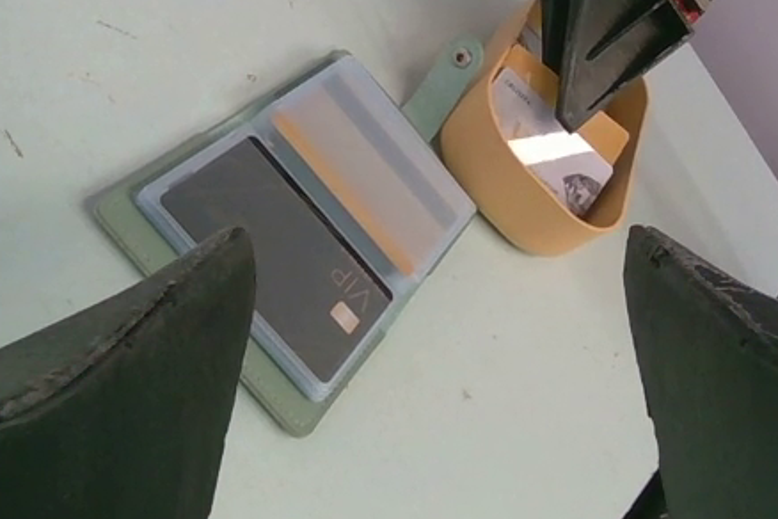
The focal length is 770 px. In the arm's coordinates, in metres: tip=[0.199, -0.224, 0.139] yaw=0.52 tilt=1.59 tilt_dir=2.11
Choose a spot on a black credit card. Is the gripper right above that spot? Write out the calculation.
Black credit card: pixel (318, 297)
Spot straight below the gripper: (148, 438)
Gap right in the image ≈ 0.044 m
Gap up in the image ≈ 0.059 m
Image right, in the arm's axes = (cos(yaw), sin(yaw)) = (cos(0.52), sin(0.52)) = (0.868, 0.497)
Image up, in the arm's axes = (-sin(yaw), cos(yaw)) = (-0.497, 0.868)
Move = gap right * image right + gap up * image up = 0.044 * (0.868, 0.497) + 0.059 * (-0.497, 0.868) = (0.009, 0.073) m
Goal = tip + move = (0.199, -0.224) + (0.009, 0.073) = (0.208, -0.151) m
Length of the move = sqrt(0.009^2 + 0.073^2) = 0.074 m
Lined up (within 0.02 m)? 0.074 >= 0.02, so no
